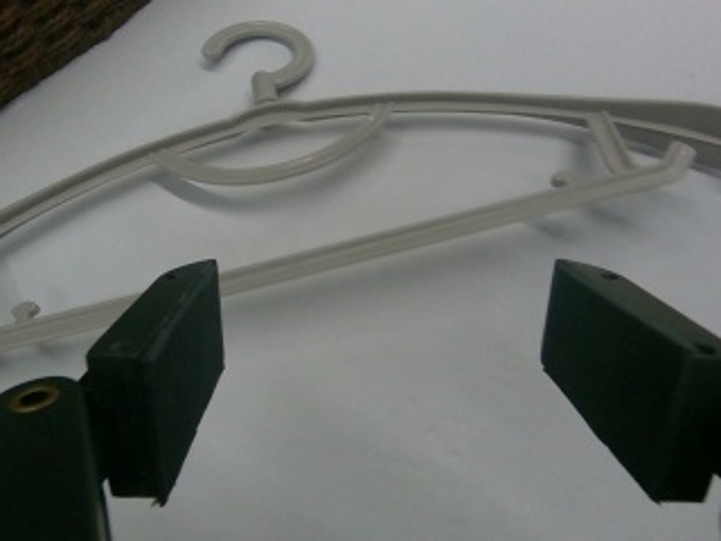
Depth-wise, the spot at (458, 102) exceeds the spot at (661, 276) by 3.7 cm.
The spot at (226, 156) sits 25.1 cm from the camera.
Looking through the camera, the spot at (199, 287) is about 8.7 cm away.
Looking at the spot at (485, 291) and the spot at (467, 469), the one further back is the spot at (485, 291).
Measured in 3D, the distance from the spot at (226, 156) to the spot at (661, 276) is 21.2 cm.
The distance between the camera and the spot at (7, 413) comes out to 6.1 cm.
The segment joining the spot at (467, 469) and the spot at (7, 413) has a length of 15.7 cm.
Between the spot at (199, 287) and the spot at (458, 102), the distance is 20.5 cm.
